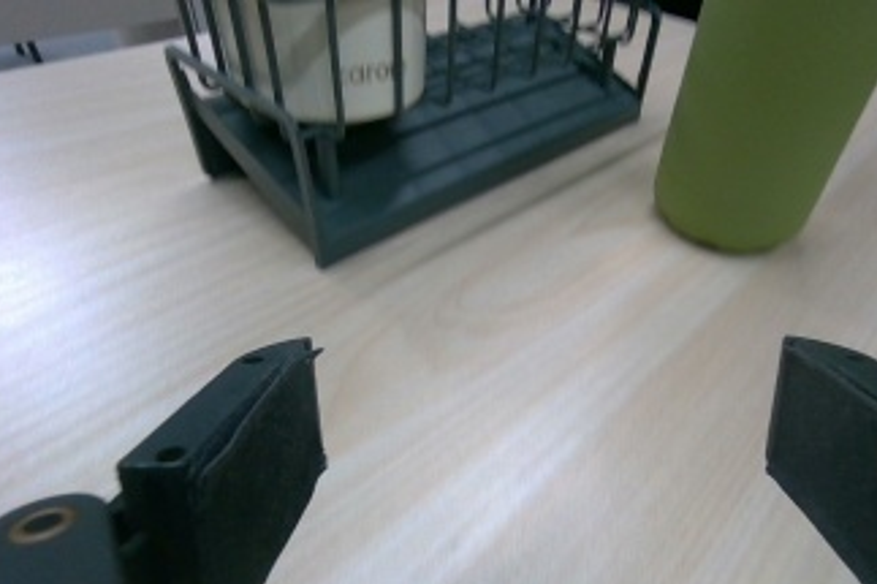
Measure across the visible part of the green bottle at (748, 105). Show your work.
Physical size ≈ 6.4 cm
Edge pixels: (683, 87), (847, 133)
Size in pixels = √((847 - 683)² + (133 - 87)²) = 170 px
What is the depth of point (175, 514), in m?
0.062
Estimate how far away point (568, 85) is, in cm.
33.5
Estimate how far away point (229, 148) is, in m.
0.245
